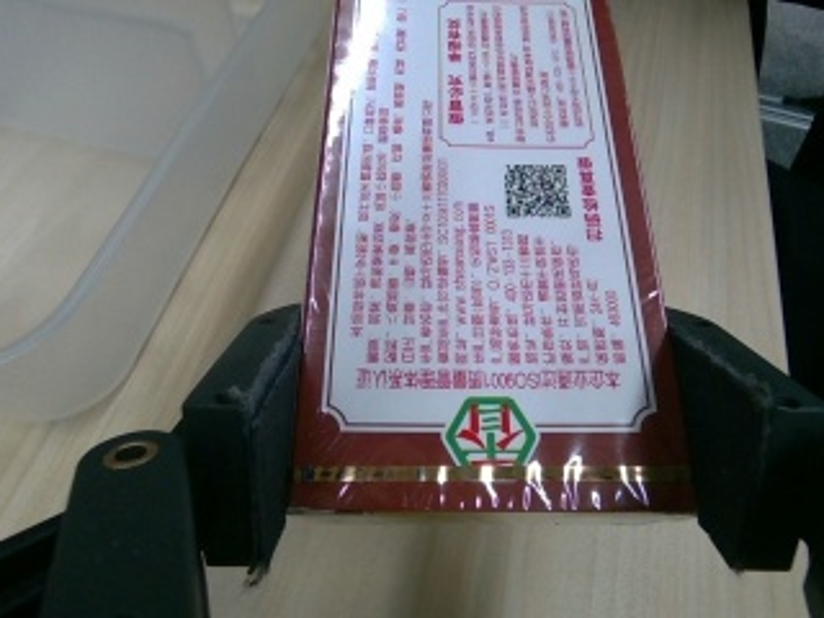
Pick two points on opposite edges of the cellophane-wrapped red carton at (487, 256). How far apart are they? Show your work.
Real size ≈ 5.1 cm
Edges: (312, 256), (652, 256)
Apparent size = 652 - 312 = 340 px
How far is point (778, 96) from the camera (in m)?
1.350
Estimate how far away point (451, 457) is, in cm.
7.3
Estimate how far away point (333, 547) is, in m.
0.153
